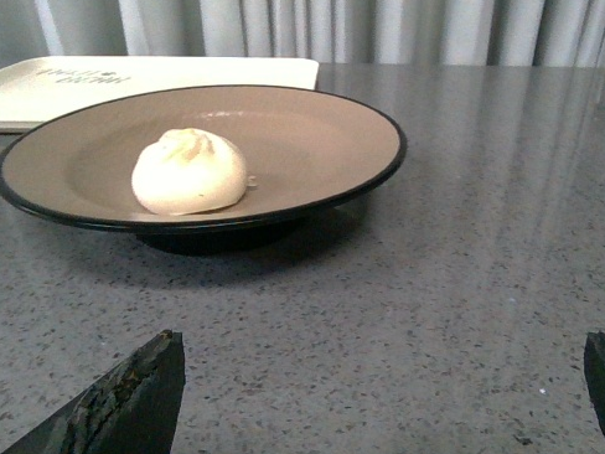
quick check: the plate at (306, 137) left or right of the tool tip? Left
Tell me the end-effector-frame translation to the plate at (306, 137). Left 2.6 cm, then down 4.0 cm, then forward 24.8 cm
